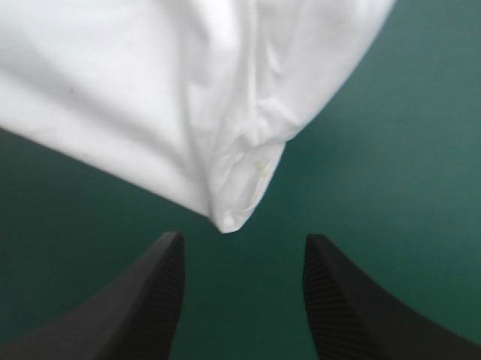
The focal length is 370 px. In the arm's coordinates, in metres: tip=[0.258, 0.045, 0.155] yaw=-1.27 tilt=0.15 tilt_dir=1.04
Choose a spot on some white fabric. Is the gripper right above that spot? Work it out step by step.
White fabric: pixel (181, 97)
Spot straight below the gripper: (257, 186)
Offset right in the image: about -0.041 m
Offset up in the image: about 0.046 m
Image right, in the arm's axes = (cos(yaw), sin(yaw)) = (cos(-1.27), sin(-1.27)) = (0.296, -0.955)
Image up, in the arm's axes = (-sin(yaw), cos(yaw)) = (0.955, 0.296)
Move = offset right * image right + offset up * image up = -0.041 * (0.296, -0.955) + 0.046 * (0.955, 0.296) = (0.032, 0.053) m
Goal = tip + move = (0.258, 0.045) + (0.032, 0.053) = (0.290, 0.098) m
Distance to move = sqrt(0.032^2 + 0.053^2) = 0.062 m
Lined up (within 0.02 m)? 0.062 >= 0.02, so no
